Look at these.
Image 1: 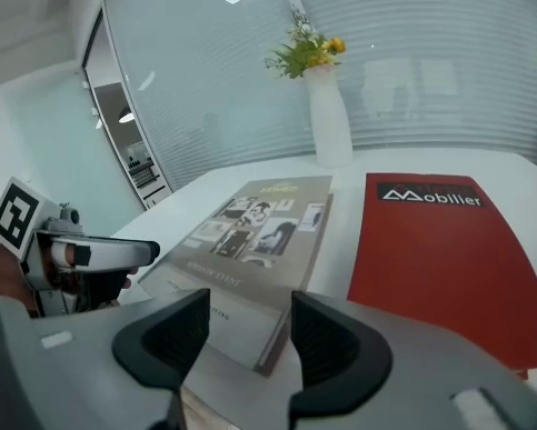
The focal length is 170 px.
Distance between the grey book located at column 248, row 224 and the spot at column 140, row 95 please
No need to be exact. Estimated: 1.22m.
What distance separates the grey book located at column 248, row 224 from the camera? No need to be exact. Roughly 0.17m.
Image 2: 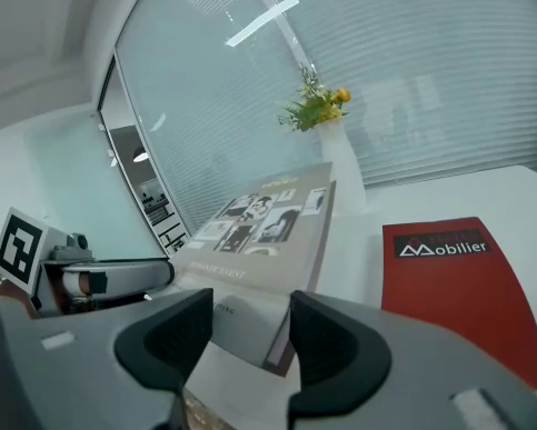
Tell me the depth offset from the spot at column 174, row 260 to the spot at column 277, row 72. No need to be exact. By about 0.29m.
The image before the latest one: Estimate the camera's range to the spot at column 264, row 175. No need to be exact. 0.50m or so.
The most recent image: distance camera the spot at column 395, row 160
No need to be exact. 0.46m, roughly.
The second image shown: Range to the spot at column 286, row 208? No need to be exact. Somewhere near 0.17m.
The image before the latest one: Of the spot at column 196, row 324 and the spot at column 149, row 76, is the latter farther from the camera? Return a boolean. true
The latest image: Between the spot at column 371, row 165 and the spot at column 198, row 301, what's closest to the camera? That would be the spot at column 198, row 301.
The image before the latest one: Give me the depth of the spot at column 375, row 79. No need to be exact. The camera is 0.36m from the spot at column 375, row 79.
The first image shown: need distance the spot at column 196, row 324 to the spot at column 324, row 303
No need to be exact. ~0.07m
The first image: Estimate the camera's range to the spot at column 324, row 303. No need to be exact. The camera is 0.07m from the spot at column 324, row 303.
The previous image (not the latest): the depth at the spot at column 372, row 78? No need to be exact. The camera is 0.36m from the spot at column 372, row 78.
